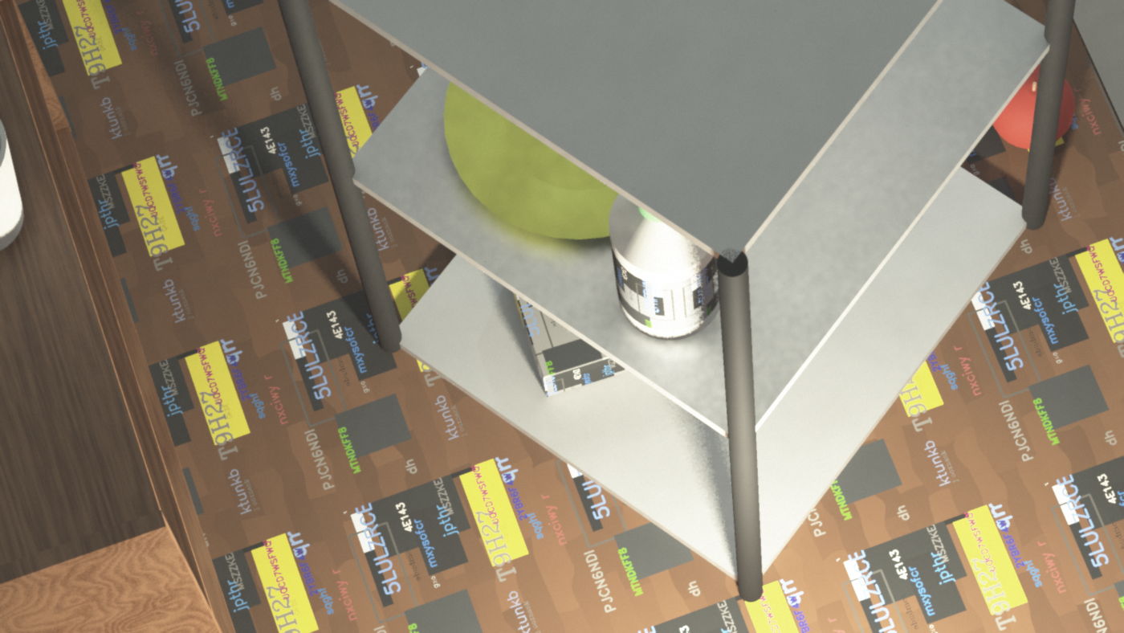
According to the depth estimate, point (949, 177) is 2.38 meters from the camera.
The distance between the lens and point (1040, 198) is 2.63 meters.
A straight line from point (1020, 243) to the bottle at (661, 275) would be 0.51 meters long.
